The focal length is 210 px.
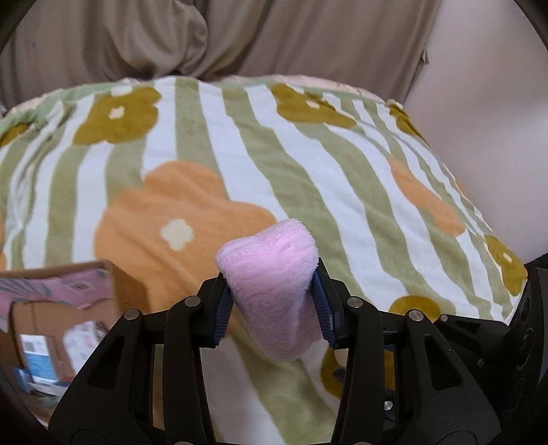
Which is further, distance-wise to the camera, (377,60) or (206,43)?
(377,60)

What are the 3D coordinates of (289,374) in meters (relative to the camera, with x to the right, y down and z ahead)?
(0.019, 0.200, 0.200)

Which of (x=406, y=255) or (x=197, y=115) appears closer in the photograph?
(x=406, y=255)

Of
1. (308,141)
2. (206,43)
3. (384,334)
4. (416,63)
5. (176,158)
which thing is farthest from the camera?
(416,63)

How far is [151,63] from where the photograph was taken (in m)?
0.450

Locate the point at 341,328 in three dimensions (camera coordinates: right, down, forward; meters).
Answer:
(0.024, 0.042, 0.064)

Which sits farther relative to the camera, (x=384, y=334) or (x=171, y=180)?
(x=171, y=180)

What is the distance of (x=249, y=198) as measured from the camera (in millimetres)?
316

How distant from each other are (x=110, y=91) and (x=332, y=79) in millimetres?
885

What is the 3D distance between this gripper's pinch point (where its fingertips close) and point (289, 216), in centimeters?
17.9

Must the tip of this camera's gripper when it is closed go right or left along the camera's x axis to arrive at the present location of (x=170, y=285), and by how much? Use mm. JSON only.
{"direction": "left", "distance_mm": 122}

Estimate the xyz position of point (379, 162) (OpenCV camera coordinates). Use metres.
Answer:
(0.219, -0.101, 0.388)

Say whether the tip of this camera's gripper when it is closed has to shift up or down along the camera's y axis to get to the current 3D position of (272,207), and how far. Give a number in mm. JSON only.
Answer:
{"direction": "up", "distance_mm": 40}

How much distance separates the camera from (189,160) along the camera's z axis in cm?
35.5

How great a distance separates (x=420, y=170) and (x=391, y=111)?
1.316 feet

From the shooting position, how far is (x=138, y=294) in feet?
0.612

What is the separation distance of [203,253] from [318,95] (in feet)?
2.078

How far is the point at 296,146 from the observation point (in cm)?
39.7

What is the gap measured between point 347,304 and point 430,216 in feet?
1.364

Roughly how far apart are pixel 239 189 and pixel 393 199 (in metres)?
0.277

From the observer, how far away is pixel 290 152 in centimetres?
38.5

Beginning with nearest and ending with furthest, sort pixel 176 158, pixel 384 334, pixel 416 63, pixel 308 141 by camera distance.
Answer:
1. pixel 384 334
2. pixel 176 158
3. pixel 308 141
4. pixel 416 63

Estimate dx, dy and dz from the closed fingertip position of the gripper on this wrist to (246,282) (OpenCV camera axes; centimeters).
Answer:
(-1.2, -0.2, -3.9)

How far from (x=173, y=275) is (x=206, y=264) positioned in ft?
0.149

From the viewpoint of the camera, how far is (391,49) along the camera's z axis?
688 millimetres

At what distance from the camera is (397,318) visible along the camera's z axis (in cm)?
6.6

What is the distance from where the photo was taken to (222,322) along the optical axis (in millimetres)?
76
